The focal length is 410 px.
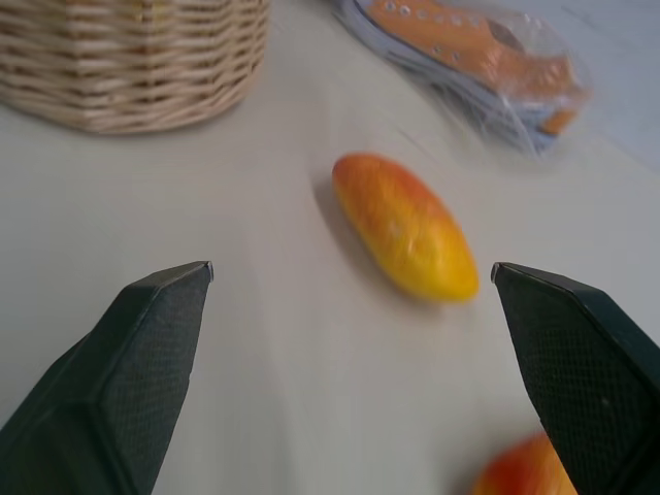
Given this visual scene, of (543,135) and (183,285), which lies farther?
(543,135)

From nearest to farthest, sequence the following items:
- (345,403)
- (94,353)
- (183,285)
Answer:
(94,353) → (183,285) → (345,403)

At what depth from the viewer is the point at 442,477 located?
0.171 m

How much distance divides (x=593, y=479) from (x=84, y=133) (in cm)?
26.2

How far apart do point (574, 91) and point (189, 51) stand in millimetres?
390

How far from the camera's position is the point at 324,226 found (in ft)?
0.816

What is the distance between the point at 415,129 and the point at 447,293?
0.211 m

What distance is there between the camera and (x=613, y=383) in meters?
0.061

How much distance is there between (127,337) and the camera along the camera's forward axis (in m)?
0.061

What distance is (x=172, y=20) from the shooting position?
0.629 ft

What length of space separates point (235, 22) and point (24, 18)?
3.79 inches

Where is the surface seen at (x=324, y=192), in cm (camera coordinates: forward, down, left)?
(27.0, -3.6, 0.0)

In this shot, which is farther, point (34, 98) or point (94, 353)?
point (34, 98)

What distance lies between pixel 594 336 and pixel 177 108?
0.229m

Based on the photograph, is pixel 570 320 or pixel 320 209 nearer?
pixel 570 320

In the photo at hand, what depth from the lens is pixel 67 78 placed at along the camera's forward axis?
201mm

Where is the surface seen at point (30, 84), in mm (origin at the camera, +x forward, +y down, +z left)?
(205, -83, 150)

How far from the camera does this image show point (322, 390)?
18.0cm

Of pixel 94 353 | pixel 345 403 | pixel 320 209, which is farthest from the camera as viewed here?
pixel 320 209

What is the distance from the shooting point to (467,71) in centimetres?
42.7

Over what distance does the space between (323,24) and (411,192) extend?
0.348 metres

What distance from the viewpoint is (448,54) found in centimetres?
43.2

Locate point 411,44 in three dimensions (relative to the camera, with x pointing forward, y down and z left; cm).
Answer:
(44.6, -22.1, -9.6)
